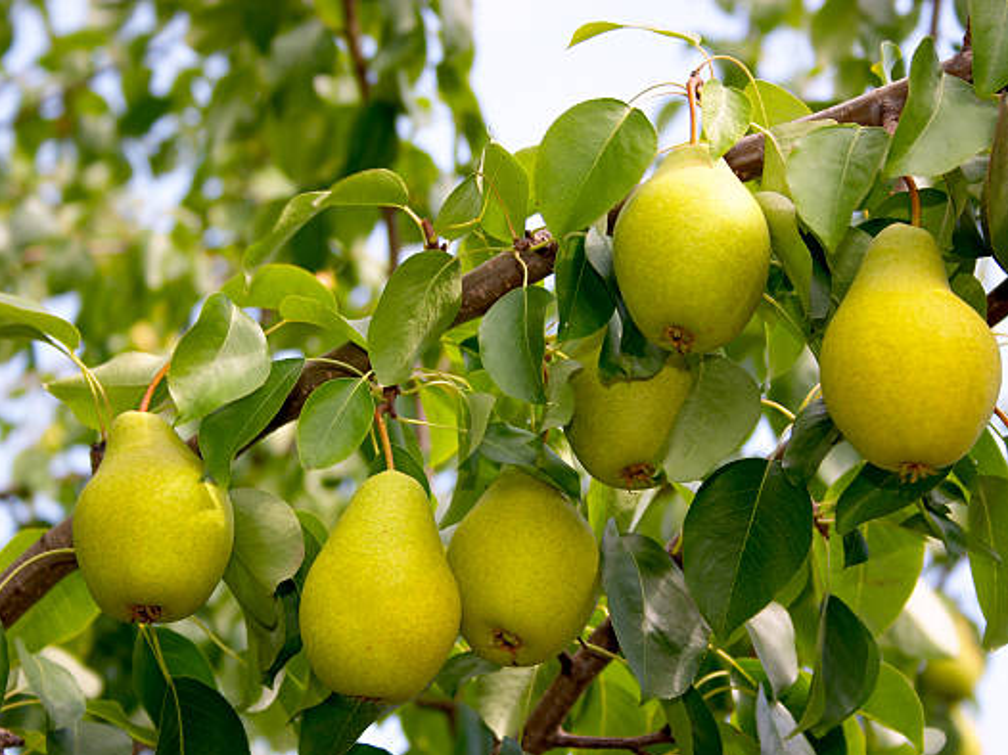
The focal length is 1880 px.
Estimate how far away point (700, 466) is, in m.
0.77
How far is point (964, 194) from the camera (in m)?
0.75
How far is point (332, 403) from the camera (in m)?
0.78
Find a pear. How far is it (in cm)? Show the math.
Pixel: (909, 359)
Edges: (893, 225), (920, 474)
Size in pixels = √((920 - 893)² + (474 - 225)²) = 250 px
Actual size ≈ 9.0 cm
Depth = focal length × actual size / size in pixels = 1880 × 9.0 / 250 = 67.7 cm
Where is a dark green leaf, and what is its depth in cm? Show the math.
Pixel: (744, 541)
Edges: (715, 633), (771, 462)
Size in pixels = √((771 - 715)² + (633 - 462)²) = 180 px
Actual size ≈ 7.3 cm
Depth = focal length × actual size / size in pixels = 1880 × 7.3 / 180 = 76.2 cm
